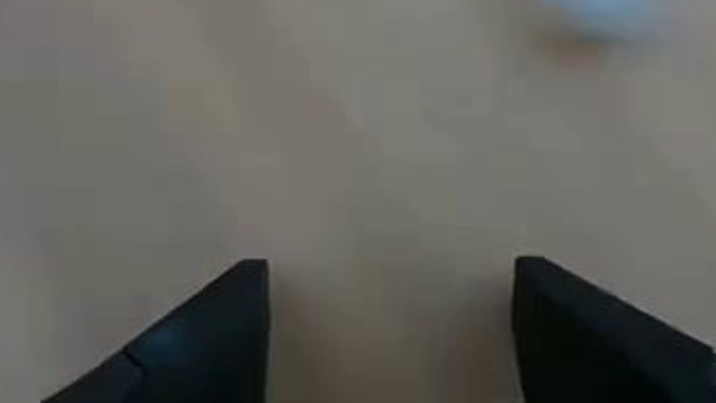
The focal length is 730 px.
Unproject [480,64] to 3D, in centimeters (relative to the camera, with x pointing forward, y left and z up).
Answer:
(12.2, -2.0, 2.3)

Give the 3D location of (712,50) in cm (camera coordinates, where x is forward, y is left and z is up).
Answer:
(12.1, -5.8, 2.5)

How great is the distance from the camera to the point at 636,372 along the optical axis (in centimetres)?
7.3

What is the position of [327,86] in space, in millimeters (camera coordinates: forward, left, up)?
(122, 5, 19)

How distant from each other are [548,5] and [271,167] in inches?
2.12

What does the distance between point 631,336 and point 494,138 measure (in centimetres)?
4.7

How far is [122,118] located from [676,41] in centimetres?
9.3

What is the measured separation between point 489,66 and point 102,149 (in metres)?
0.066

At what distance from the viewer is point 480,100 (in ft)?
0.396

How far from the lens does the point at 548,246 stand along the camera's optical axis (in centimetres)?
11.6

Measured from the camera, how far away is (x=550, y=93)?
0.121 meters

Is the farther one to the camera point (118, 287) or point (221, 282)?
point (118, 287)

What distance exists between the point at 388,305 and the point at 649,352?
4.6cm

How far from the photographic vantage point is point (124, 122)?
121mm

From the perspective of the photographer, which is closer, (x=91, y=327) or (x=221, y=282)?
(x=221, y=282)

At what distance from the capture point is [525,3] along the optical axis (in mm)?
123

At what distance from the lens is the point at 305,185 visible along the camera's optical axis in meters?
0.119

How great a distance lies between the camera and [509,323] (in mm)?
115

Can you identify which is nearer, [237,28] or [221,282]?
[221,282]

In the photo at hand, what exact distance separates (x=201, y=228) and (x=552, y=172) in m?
0.057

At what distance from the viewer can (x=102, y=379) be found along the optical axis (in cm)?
6.8
